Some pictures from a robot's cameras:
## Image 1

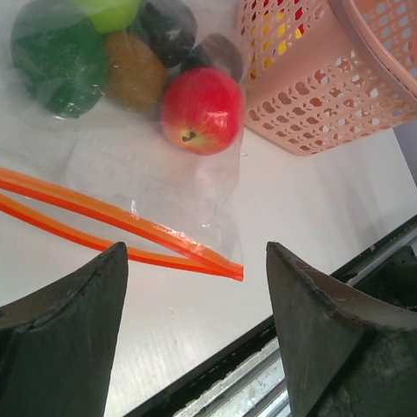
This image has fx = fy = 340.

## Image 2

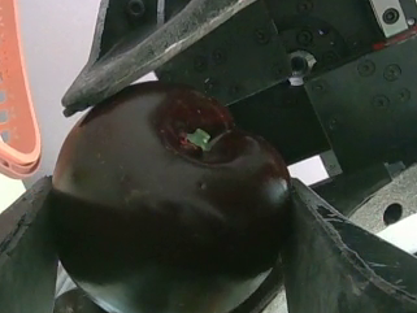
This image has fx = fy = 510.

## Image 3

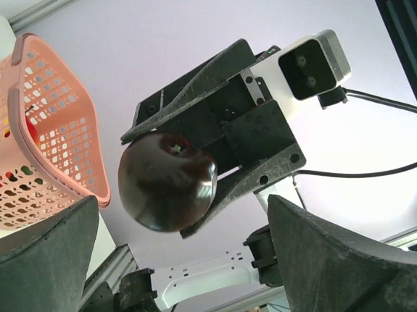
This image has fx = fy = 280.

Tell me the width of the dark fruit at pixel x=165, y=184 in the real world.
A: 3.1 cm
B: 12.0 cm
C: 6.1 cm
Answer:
C
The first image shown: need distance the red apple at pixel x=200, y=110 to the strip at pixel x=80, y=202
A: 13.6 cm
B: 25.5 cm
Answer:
A
